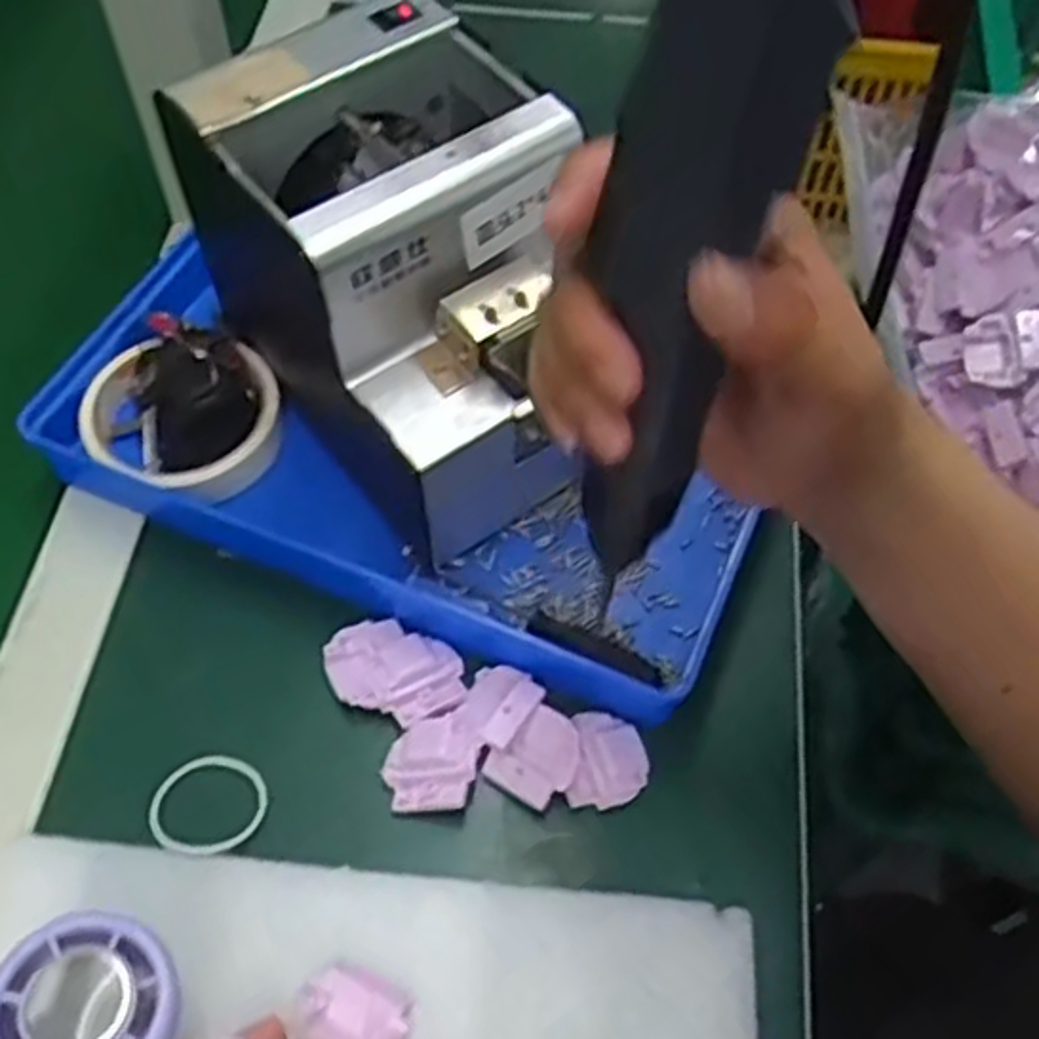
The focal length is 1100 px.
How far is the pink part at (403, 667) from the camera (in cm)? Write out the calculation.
Edges: (328, 641), (460, 701)
Real size ≈ 6.0 cm
Size in the image = sqrt((460 - 328)^2 + (701 - 641)^2) = 145 px
Depth = focal length * real size / size in the image = 1100 * 6.0 / 145 = 45.5 cm
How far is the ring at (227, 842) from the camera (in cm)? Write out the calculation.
Edges: (148, 806), (268, 806)
Real size ≈ 4.6 cm
Size in the image = 268 - 148 = 120 px
Depth = focal length * real size / size in the image = 1100 * 4.6 / 120 = 42.2 cm
